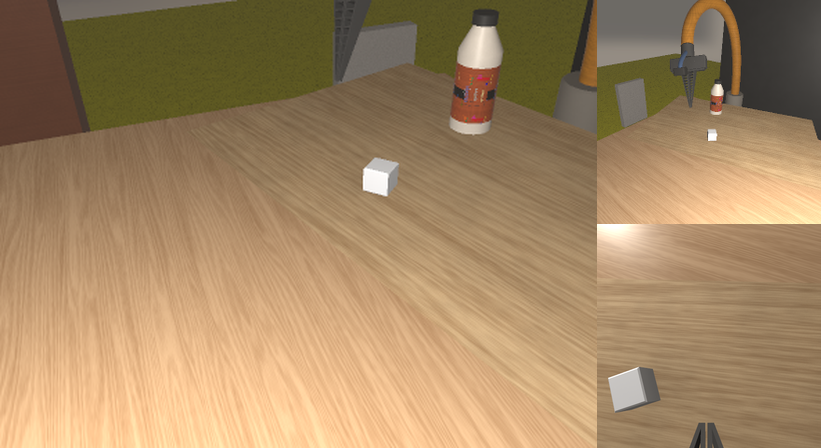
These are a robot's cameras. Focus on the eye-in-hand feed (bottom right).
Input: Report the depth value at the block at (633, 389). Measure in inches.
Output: Looks like 7.8 inches.
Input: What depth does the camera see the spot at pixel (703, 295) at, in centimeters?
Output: Depth: 23.2 centimeters.
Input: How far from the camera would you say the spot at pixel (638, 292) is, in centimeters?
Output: 24.7 centimeters, roughly.
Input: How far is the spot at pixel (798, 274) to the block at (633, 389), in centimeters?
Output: Approximately 17.2 centimeters.
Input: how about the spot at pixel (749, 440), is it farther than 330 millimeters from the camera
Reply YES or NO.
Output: NO.
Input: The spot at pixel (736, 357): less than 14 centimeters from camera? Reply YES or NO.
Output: NO.
